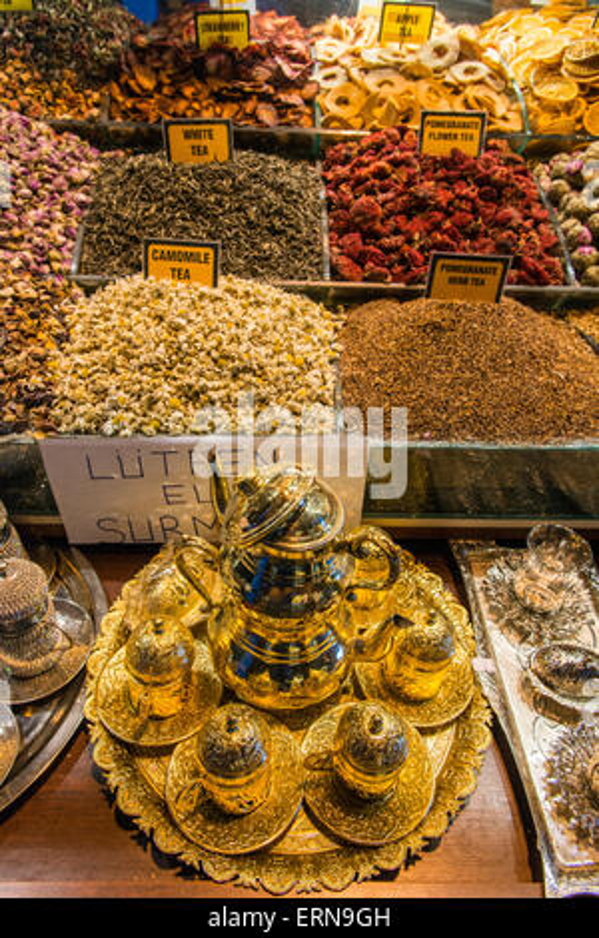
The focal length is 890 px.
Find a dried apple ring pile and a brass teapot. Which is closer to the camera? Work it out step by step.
Dried apple ring pile: pixel (406, 76), depth: about 153.8 cm
Brass teapot: pixel (288, 587), depth: about 75.7 cm
Compare the depths: 75.7 < 153.8
Answer: brass teapot
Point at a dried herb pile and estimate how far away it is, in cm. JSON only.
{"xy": [194, 358], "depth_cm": 100.7}
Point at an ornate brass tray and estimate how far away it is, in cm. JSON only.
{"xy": [302, 837], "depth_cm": 76.3}
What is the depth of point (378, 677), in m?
0.857
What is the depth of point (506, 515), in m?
1.063
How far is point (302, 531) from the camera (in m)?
0.721
